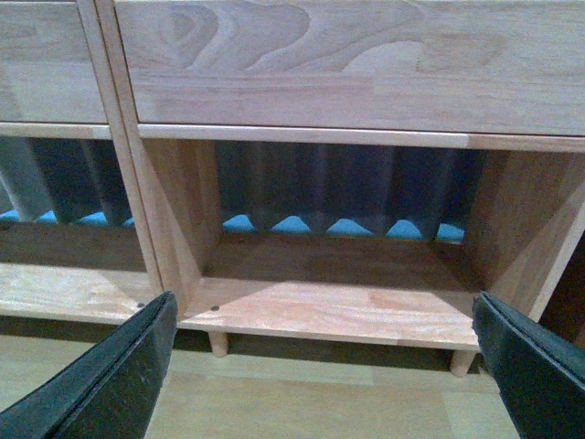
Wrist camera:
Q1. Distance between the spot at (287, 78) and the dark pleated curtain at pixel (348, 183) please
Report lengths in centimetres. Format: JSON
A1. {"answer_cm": 45.9}

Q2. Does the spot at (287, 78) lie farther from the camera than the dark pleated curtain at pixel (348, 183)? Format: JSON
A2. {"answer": false}

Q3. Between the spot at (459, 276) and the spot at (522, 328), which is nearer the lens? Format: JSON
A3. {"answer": "spot at (522, 328)"}

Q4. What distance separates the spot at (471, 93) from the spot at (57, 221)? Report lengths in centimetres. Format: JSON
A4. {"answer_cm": 103.1}

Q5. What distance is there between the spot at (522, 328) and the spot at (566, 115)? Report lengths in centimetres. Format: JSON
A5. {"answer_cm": 42.3}

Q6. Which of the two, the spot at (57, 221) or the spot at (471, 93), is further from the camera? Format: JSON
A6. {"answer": "spot at (57, 221)"}

